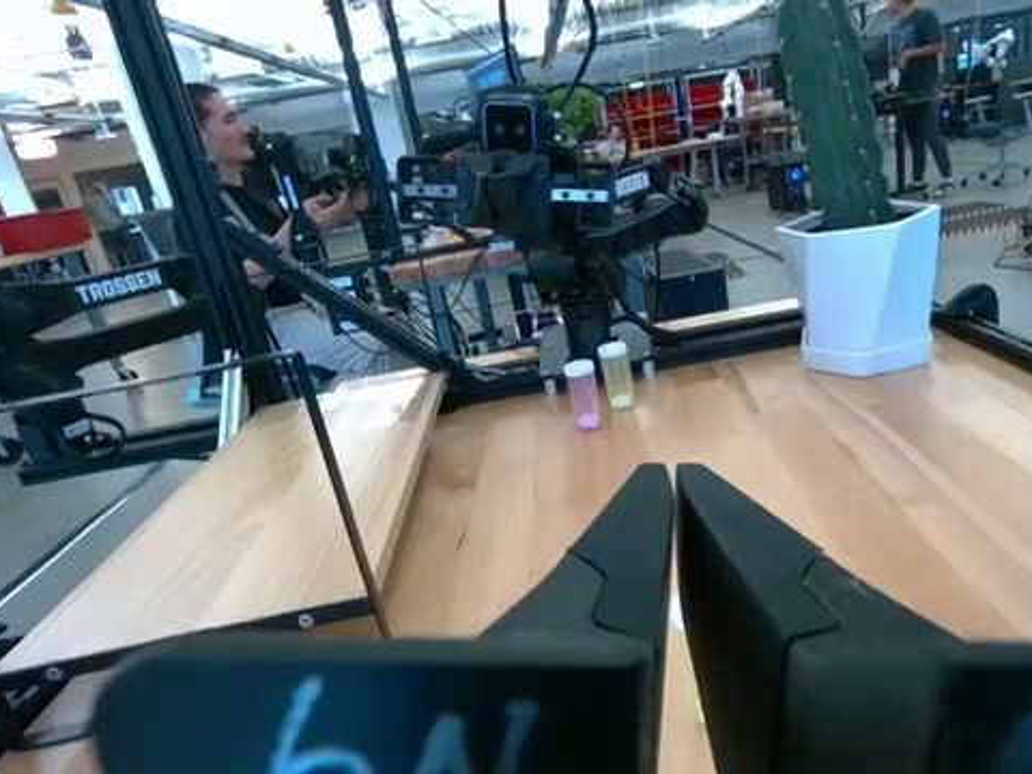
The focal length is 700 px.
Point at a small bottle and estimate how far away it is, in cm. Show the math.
Pixel: (581, 388)
Opposite edges: (577, 359), (587, 429)
Size in pixels = √((587 - 577)² + (429 - 359)²) = 71 px
Real size ≈ 6.6 cm
Distance = focal length × real size / size in pixels = 700 × 6.6 / 71 = 65.1 cm
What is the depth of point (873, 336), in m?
0.641
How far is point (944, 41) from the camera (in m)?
4.326
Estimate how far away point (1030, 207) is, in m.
4.396
